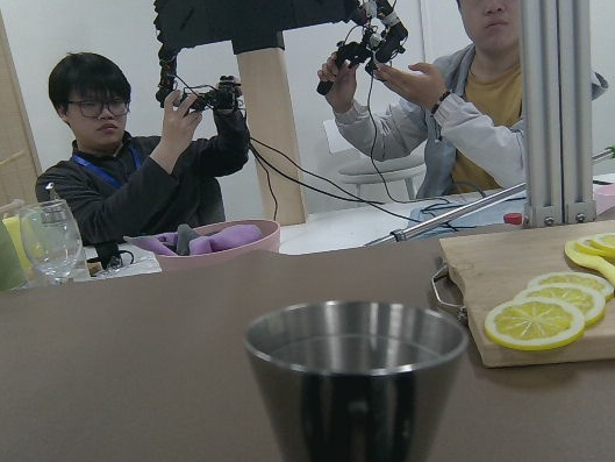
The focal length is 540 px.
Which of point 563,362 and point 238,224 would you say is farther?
point 238,224

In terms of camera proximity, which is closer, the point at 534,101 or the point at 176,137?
the point at 534,101

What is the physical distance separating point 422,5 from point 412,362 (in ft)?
8.09

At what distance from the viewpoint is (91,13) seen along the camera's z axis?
2.44 meters

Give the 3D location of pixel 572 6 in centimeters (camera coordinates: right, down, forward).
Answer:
(25.9, -21.9, 52.7)

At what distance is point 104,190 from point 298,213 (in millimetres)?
470

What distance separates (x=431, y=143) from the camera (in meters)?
1.47

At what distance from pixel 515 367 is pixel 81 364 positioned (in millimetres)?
336

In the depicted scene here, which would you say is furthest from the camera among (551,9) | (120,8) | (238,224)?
(120,8)

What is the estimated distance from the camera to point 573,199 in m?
0.57

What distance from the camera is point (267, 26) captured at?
3.788 feet

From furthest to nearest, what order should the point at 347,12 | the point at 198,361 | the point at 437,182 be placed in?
the point at 437,182
the point at 347,12
the point at 198,361

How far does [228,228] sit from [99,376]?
16.91 inches

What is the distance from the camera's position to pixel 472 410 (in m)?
0.30

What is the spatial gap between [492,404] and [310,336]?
0.21m

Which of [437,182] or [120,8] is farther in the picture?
[120,8]

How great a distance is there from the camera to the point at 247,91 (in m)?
1.20

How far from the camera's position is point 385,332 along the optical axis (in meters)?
0.14

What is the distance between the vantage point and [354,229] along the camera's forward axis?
1.13 meters

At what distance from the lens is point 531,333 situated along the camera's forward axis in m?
0.33

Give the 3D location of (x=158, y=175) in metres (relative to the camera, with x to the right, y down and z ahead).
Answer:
(-0.321, -0.120, 1.169)

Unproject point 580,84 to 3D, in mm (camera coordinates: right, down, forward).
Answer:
(275, -148, 545)

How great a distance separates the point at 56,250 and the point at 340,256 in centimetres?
41.8
